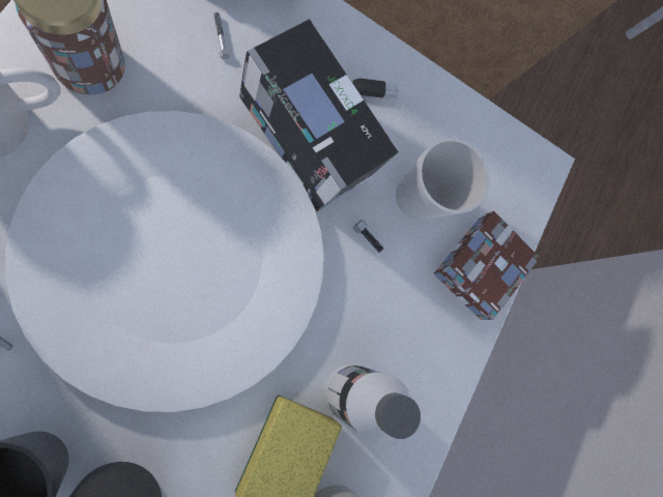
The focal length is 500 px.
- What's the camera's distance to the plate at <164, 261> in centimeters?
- 45 centimeters
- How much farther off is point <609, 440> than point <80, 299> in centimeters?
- 17 centimeters
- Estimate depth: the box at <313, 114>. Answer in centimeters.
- 41 centimeters
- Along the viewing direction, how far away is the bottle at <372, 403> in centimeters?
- 37 centimeters
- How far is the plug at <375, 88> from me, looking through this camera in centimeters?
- 51 centimeters
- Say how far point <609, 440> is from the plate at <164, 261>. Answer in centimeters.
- 54 centimeters
